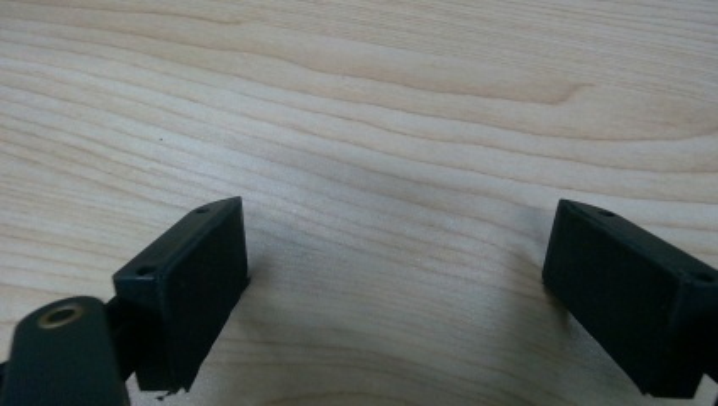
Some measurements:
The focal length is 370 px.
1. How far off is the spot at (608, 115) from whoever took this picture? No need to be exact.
0.13 m
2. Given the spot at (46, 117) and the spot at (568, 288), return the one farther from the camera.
the spot at (46, 117)
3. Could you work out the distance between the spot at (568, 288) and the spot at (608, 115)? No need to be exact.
0.08 m
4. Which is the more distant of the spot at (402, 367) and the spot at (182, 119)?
the spot at (182, 119)
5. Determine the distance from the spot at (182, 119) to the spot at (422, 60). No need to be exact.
0.09 m
